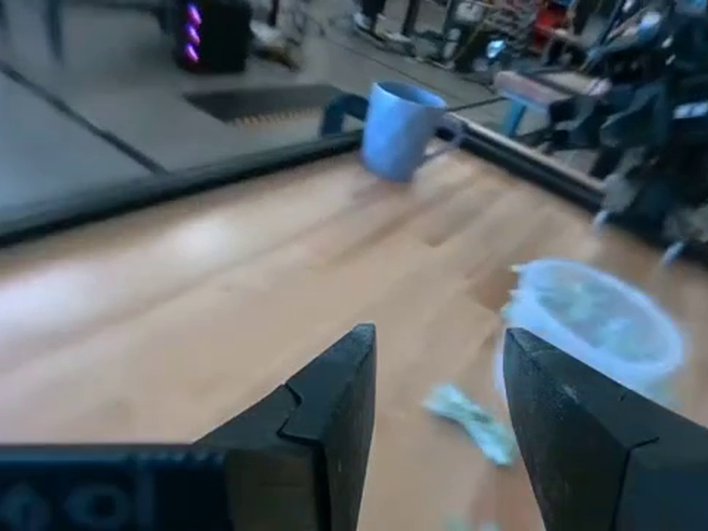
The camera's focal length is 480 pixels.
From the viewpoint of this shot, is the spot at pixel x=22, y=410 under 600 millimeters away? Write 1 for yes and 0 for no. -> 1
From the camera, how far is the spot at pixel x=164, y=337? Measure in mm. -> Its depth is about 301 millimeters.
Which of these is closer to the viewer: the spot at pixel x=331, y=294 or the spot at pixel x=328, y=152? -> The closer one is the spot at pixel x=331, y=294.
